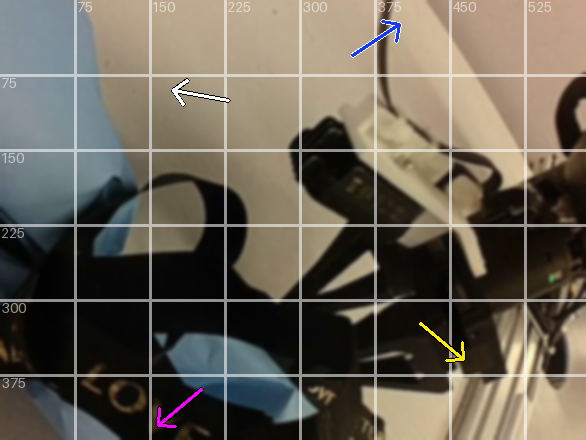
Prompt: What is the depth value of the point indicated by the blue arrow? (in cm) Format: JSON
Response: {"estimate_cm": 54.9}

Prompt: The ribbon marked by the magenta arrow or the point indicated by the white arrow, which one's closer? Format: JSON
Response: {"estimate": "ribbon marked by the magenta arrow"}

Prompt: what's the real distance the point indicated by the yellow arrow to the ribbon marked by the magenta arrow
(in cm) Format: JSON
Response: {"estimate_cm": 15.1}

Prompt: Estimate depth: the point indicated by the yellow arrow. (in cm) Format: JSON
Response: {"estimate_cm": 21.9}

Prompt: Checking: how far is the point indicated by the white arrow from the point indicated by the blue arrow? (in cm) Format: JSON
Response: {"estimate_cm": 33.9}

